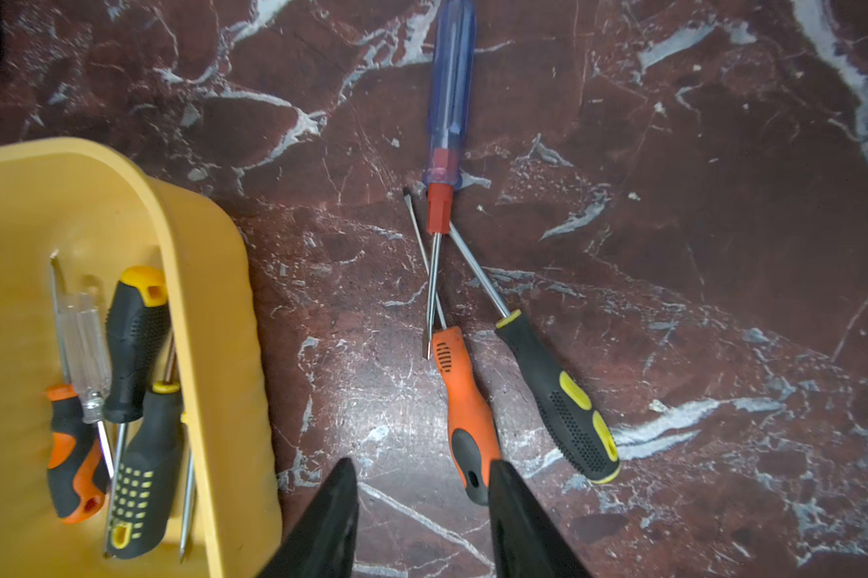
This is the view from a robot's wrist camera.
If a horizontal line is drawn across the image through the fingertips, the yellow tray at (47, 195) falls above it.
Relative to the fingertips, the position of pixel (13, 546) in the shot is lower.
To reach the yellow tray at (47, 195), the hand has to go left.
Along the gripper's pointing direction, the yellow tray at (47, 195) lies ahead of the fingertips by 11.1 centimeters.
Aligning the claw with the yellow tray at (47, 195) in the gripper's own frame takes 19.7 centimeters to the left and 5.2 centimeters up.
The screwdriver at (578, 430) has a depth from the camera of 15.4 centimeters.
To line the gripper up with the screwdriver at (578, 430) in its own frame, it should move 7.2 centimeters to the right and 3.5 centimeters down.
